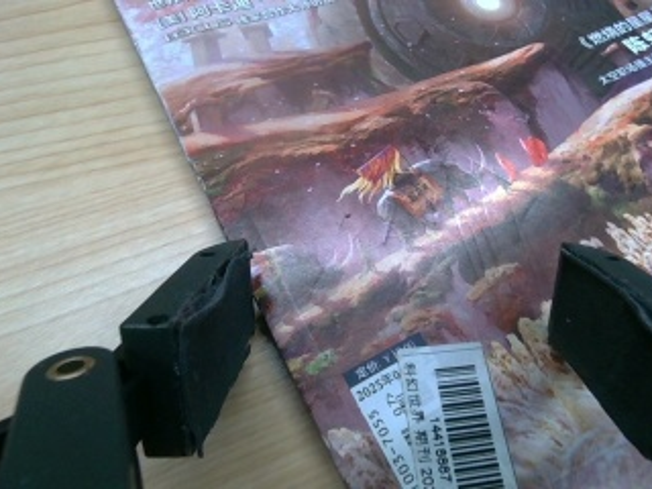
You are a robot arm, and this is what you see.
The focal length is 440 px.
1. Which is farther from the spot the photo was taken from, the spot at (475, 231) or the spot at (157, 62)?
spot at (157, 62)
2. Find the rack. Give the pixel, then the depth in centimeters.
not in this picture
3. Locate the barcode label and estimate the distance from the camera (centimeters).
(439, 418), 9cm
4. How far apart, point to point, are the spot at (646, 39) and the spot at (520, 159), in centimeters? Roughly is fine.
9
